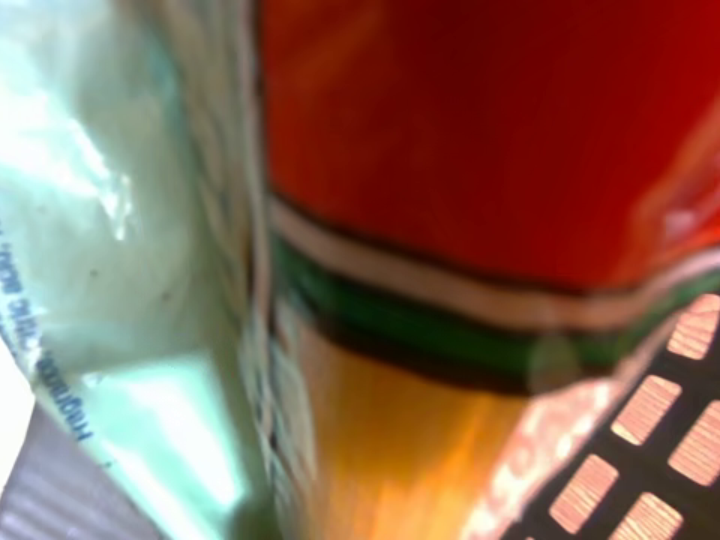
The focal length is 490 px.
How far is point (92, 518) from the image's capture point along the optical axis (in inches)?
10.26

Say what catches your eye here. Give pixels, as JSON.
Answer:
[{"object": "red packet", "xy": [480, 135]}, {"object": "wrapper", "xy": [75, 195]}]

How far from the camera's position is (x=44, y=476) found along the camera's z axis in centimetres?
25.2

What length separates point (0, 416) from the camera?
22.9 centimetres

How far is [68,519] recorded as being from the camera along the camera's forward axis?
0.26 m

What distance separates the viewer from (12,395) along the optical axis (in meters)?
0.23

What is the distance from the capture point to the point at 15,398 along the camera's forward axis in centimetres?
22.9
